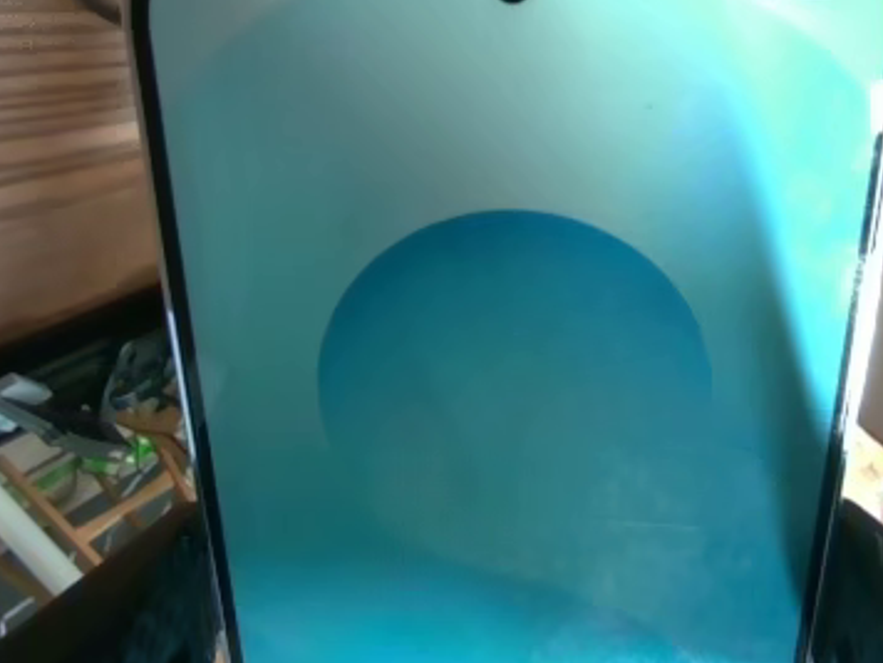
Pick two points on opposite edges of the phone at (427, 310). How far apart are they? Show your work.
Physical span: about 6.6 cm
Opposite edges: (169, 312), (873, 307)
Span in pixels = sqrt((873 - 169)^2 + (312 - 307)^2) = 704 px
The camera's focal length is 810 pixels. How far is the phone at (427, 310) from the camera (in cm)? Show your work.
Distance from the camera = focal length * physical span / span in pixels = 810 * 6.6 / 704 = 7.6 cm
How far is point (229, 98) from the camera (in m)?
0.070
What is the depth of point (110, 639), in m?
0.065
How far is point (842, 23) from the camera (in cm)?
6.7
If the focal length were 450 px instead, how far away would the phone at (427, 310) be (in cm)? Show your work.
Distance from the camera = focal length * physical span / span in pixels = 450 * 6.6 / 704 = 4.2 cm
